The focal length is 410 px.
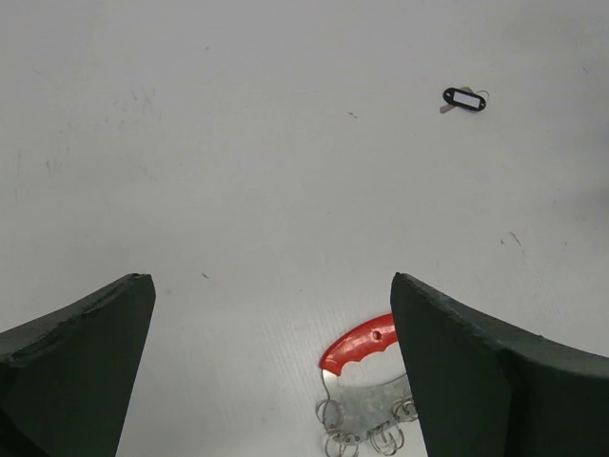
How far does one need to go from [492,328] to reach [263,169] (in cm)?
34.3

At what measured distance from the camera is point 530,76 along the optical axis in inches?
19.98

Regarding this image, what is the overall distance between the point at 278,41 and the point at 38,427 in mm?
471

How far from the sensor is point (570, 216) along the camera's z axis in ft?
1.487

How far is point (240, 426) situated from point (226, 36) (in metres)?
0.405

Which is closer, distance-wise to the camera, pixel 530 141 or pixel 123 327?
pixel 123 327

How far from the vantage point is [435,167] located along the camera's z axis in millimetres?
449

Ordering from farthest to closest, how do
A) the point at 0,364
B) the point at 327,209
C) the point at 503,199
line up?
1. the point at 503,199
2. the point at 327,209
3. the point at 0,364

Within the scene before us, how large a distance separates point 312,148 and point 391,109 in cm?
10.3

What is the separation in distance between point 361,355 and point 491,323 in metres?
0.291

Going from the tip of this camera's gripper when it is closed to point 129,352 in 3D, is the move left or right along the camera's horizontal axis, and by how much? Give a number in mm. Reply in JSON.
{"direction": "left", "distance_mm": 42}

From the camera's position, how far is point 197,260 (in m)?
0.381

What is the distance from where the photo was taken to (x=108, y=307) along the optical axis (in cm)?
10.7

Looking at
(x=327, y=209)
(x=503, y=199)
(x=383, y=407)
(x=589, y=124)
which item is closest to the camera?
(x=383, y=407)

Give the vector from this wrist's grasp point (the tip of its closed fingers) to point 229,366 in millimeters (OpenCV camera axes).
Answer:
(-53, 100, 207)

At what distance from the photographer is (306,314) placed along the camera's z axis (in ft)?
1.247

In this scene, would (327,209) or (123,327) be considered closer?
(123,327)

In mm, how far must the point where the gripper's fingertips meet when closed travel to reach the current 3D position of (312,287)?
244

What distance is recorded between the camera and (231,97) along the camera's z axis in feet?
1.445

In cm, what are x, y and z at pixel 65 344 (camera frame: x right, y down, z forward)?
(-5.2, 2.5, 8.5)

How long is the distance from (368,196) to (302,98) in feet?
0.430

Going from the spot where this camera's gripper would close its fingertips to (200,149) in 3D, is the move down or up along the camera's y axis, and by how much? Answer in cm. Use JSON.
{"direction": "up", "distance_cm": 10.0}

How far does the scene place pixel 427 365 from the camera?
0.116 metres

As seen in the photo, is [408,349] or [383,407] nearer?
[408,349]

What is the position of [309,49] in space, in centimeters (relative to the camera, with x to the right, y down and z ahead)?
(0.5, -20.5, 47.5)

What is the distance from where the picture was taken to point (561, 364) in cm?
7.3

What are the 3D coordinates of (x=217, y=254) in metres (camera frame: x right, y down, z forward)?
(-0.082, 0.025, 0.385)
